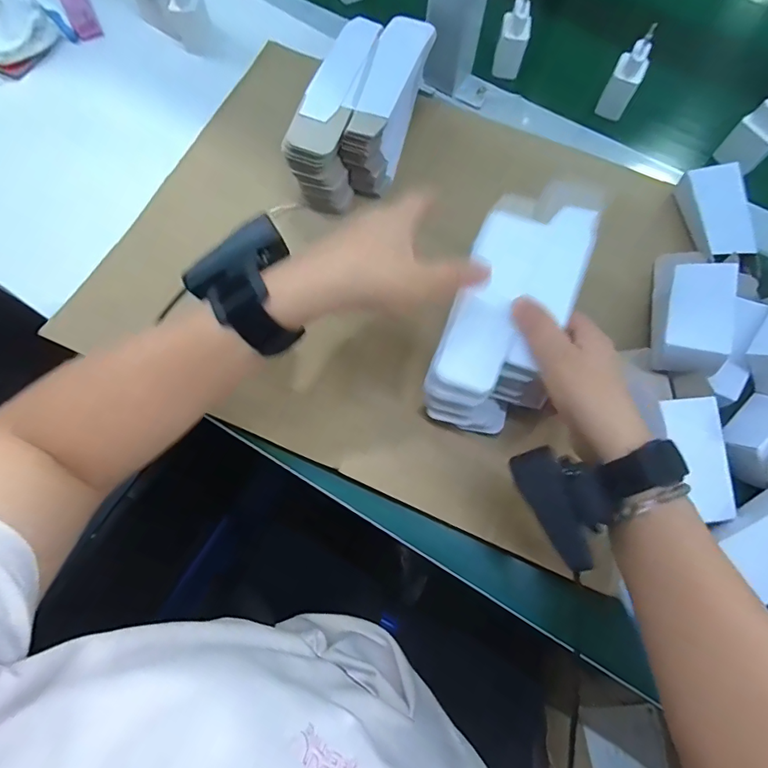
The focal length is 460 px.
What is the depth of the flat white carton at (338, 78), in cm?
38.9
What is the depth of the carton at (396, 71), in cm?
39.4
